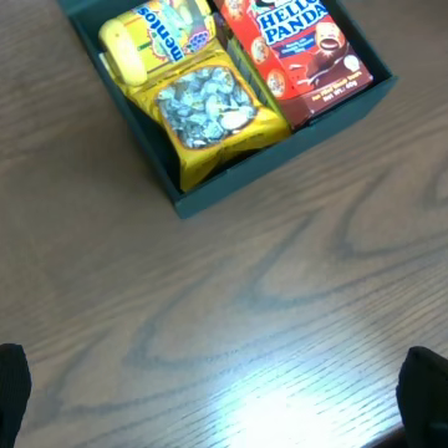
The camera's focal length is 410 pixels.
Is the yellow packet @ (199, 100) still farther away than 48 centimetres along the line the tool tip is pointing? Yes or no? No.
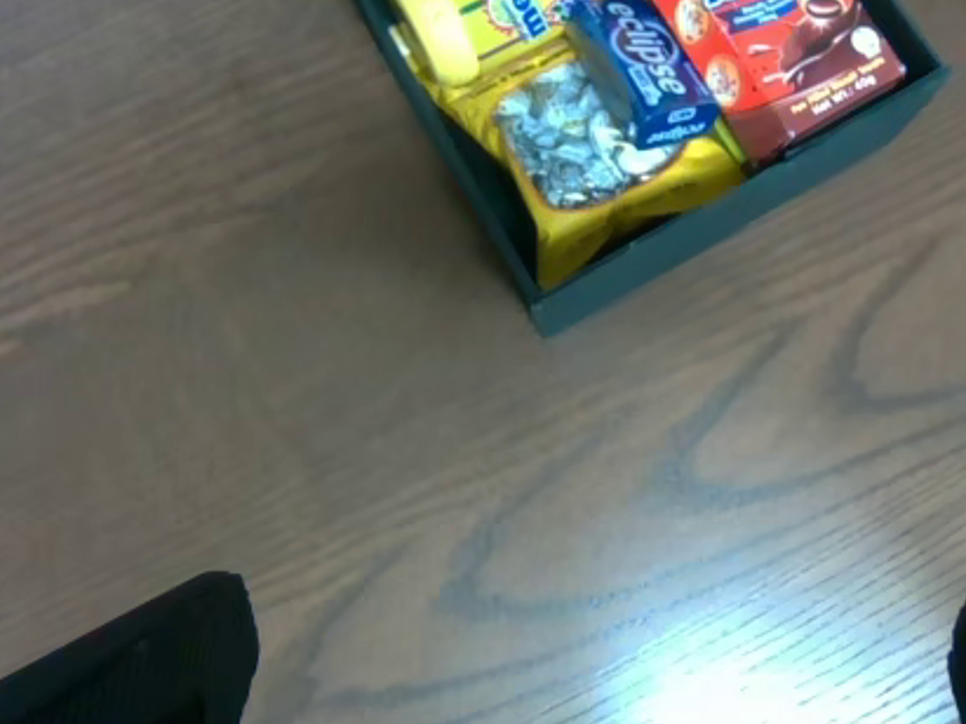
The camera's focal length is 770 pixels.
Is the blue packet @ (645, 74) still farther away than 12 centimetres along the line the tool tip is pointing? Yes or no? Yes.
